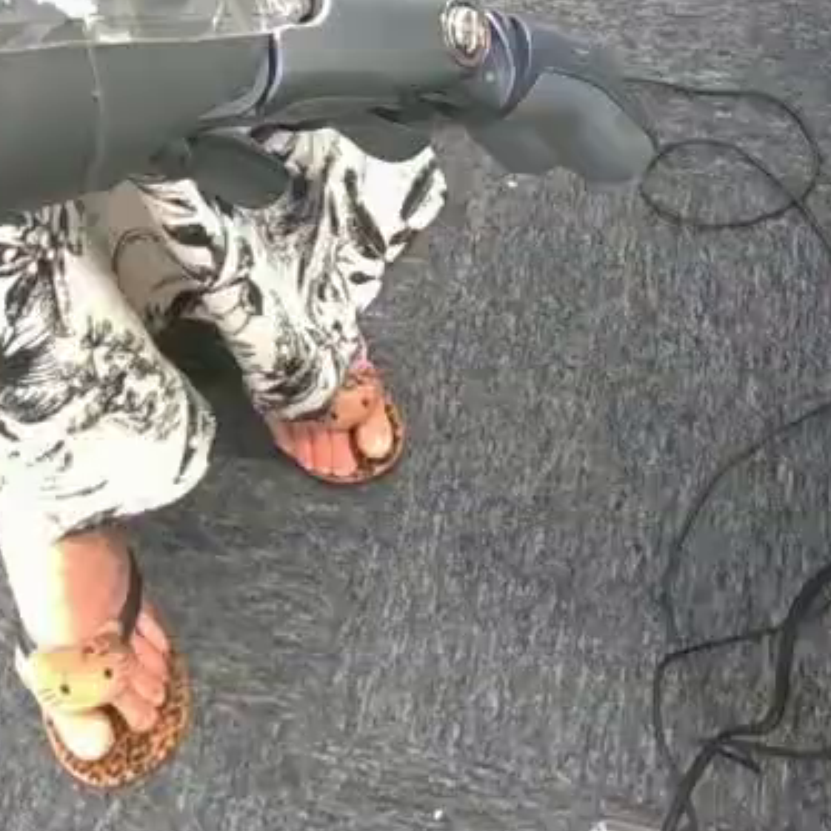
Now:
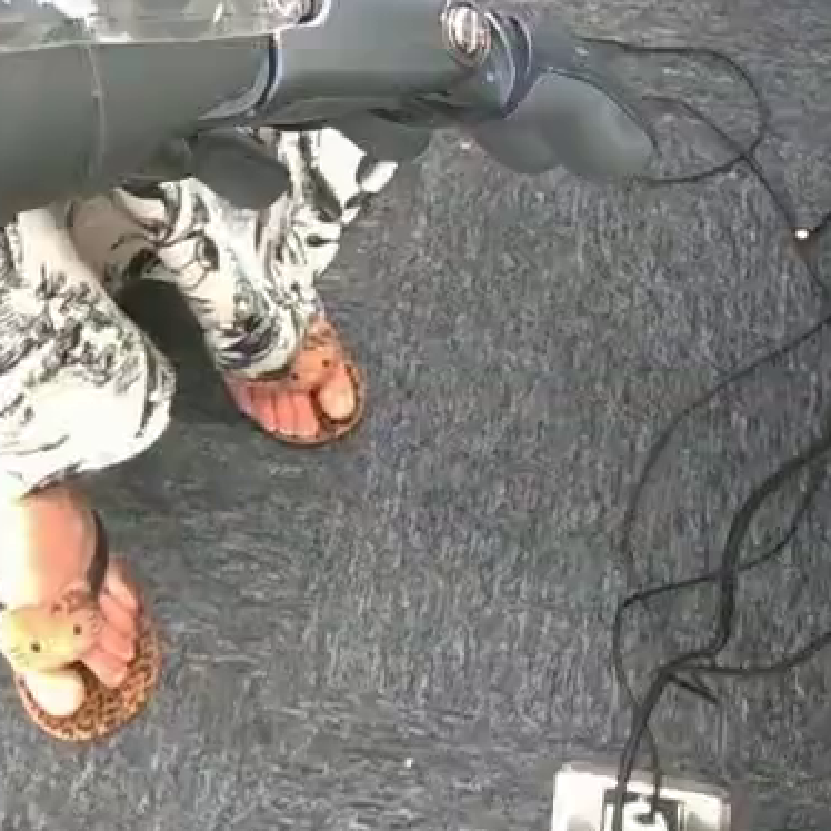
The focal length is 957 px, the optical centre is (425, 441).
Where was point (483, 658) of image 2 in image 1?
[517, 710]
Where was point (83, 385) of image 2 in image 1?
[124, 432]
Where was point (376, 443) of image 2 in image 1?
[414, 484]
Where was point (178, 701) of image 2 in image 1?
[207, 741]
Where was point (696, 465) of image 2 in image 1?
[740, 518]
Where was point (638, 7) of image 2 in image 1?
[690, 49]
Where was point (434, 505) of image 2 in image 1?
[471, 550]
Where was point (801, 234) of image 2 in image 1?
out of view
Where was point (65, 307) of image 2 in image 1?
[110, 356]
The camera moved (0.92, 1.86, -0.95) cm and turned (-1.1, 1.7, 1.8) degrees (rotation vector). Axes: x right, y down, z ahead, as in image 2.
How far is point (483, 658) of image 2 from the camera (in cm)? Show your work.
Same point in image 1: (517, 710)
Lens distortion: small
Corrected for the turn = (517, 710) rotated by (1.1, -1.7, -1.8) degrees = (496, 687)
Disparity in y = 687 - 658 = 29 px
Pixels from centre = 687 - 441 = 246 px
Depth = (focal length * move down - pixels from centre * move ahead) / disparity = (957 * 1.86 - 246 * (-0.95)) / 29 = (1780.02 - (-233.7)) / 29 = 2013.72 / 29 = 69.4 cm
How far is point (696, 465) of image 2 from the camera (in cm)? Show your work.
Same point in image 1: (740, 518)
Lens distortion: small
Corrected for the turn = (740, 518) rotated by (1.1, -1.7, -1.8) degrees = (710, 490)
Disparity in y = 490 - 465 = 25 px
Pixels from centre = 490 - 441 = 49 px
Depth = (focal length * move down - pixels from centre * move ahead) / disparity = (957 * 1.86 - 49 * (-0.95)) / 25 = (1780.02 - (-46.55)) / 25 = 1826.57 / 25 = 73.1 cm
